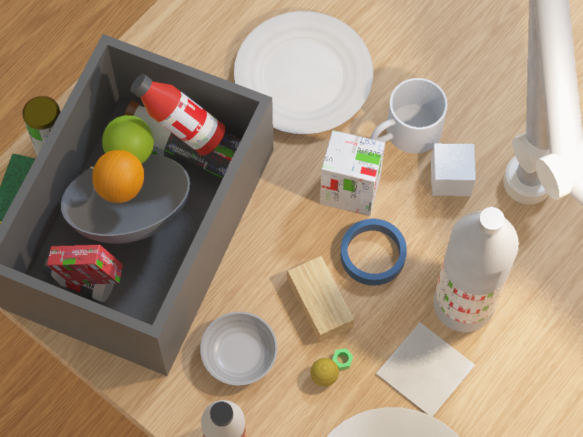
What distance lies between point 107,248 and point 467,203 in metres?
0.529

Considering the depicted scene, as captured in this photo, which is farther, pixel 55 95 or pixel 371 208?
pixel 55 95

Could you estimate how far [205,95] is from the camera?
2.090 metres

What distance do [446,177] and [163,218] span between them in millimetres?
416

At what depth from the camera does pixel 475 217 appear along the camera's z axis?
186.5 cm

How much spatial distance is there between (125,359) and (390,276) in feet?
1.286

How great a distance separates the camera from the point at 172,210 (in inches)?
82.02

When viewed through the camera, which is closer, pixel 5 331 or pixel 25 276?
pixel 25 276

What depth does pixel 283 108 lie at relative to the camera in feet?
7.279

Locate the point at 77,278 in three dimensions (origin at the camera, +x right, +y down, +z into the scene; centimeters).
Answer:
(-29.5, 8.2, 203.8)

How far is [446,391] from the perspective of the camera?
2049 millimetres

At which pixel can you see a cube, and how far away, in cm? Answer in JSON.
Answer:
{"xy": [453, 169], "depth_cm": 212.3}

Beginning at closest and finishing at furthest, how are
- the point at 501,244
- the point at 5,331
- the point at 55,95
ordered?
the point at 501,244 → the point at 5,331 → the point at 55,95

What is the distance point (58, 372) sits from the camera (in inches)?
113.10

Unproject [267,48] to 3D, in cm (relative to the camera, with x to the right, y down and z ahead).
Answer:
(-3.7, -26.0, 225.6)

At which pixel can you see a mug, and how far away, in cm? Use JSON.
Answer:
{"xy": [414, 116], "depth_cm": 221.6}

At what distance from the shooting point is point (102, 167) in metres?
2.024

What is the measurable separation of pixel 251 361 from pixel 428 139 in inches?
16.47

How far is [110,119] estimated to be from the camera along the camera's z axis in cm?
221.4
